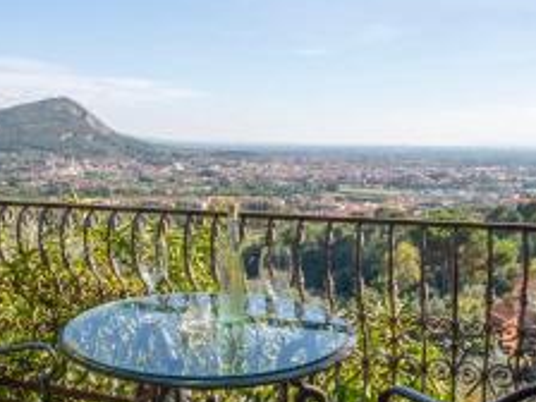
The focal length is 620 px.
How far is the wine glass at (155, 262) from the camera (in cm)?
340.6
